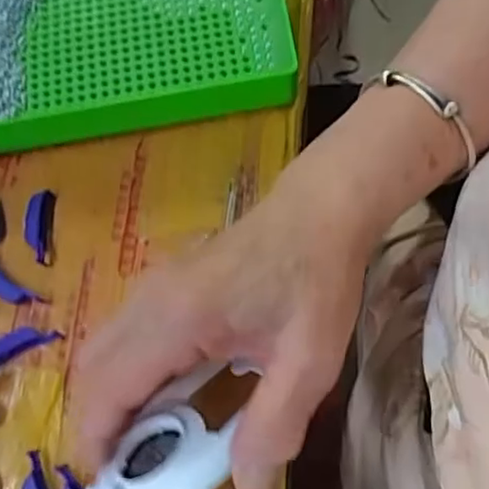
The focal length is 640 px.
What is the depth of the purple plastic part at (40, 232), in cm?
34.9
